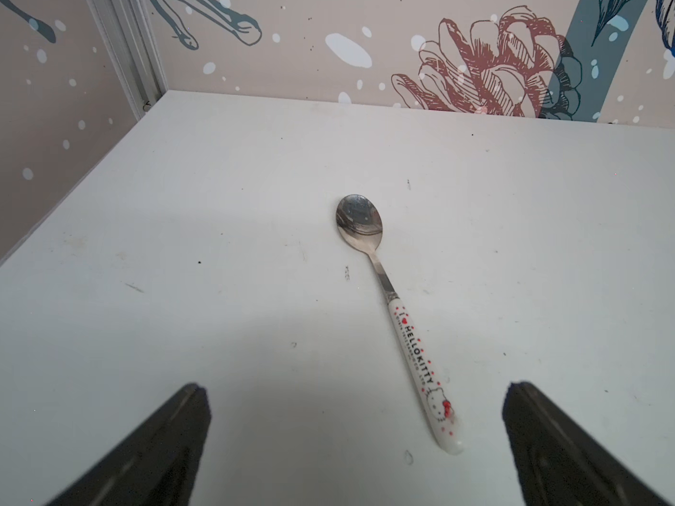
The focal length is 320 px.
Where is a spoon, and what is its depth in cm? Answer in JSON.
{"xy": [359, 222], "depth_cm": 25.0}
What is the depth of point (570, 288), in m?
0.242
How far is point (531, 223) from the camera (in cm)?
28.8
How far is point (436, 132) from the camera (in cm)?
38.9
